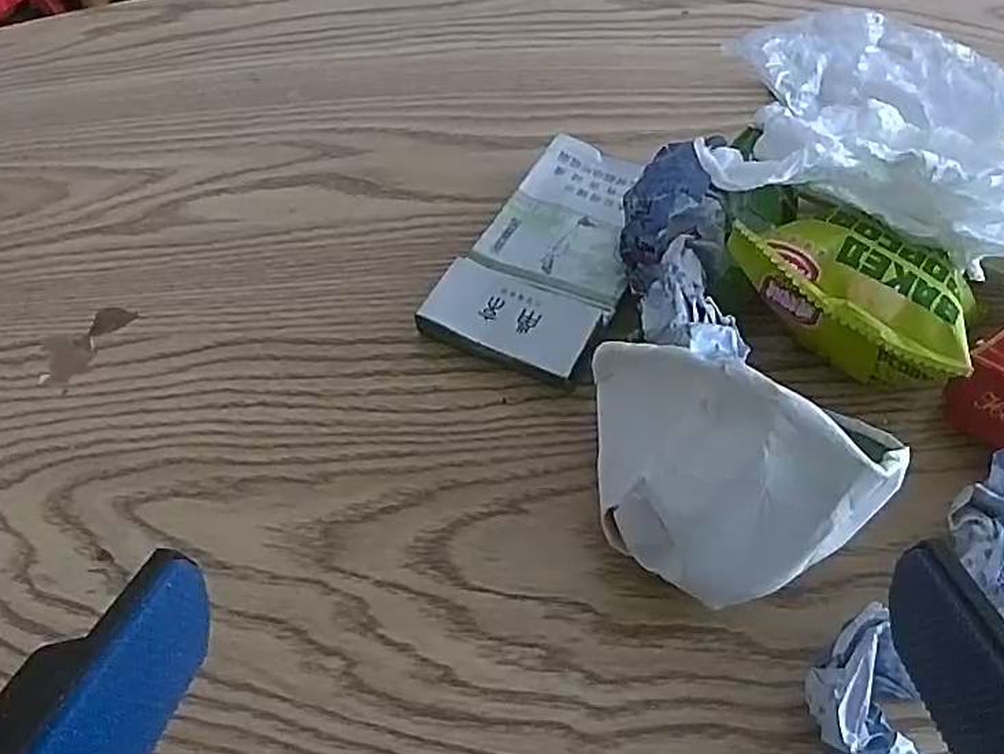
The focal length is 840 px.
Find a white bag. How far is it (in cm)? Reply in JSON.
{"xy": [729, 475], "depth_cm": 18.2}
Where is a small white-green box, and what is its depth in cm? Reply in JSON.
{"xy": [537, 285], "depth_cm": 27.7}
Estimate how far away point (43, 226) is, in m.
0.32
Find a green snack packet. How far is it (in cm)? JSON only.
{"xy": [866, 298], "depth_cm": 22.8}
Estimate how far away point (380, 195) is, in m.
0.33
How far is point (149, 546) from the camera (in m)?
0.23
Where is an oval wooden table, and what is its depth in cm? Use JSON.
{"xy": [18, 414], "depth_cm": 25.6}
